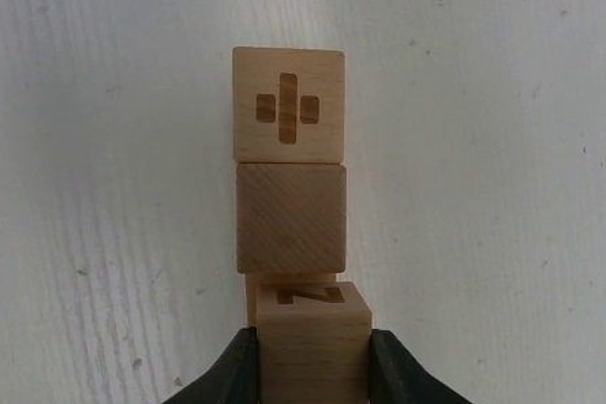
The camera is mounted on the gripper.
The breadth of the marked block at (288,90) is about 0.03 metres.
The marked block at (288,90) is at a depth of 0.14 metres.
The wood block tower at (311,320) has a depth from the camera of 0.13 metres.
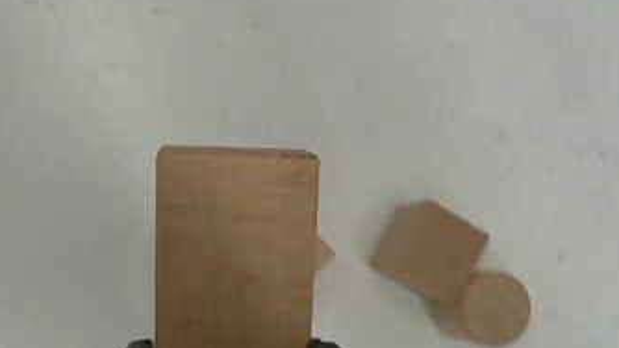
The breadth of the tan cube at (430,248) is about 0.04 metres.
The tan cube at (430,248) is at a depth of 0.27 metres.
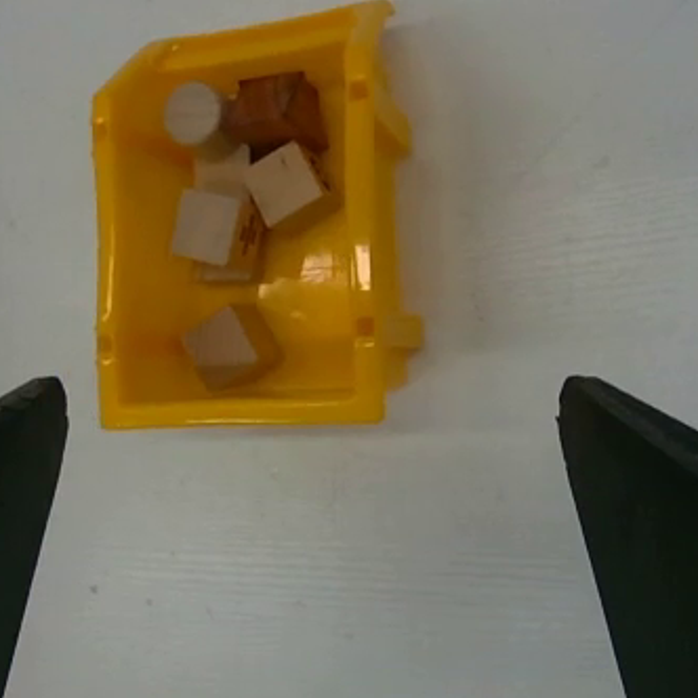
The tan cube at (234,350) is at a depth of 0.36 metres.
